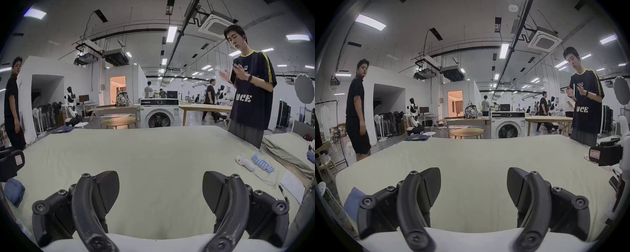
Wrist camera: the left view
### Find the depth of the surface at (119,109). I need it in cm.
151.9 centimeters

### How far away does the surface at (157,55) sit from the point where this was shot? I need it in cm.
673.4 centimeters

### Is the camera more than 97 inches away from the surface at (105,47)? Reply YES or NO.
YES

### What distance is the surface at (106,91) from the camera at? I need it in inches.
228.9 inches

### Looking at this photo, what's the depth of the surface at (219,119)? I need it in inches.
145.7 inches

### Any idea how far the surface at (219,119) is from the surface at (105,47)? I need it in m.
7.446 meters

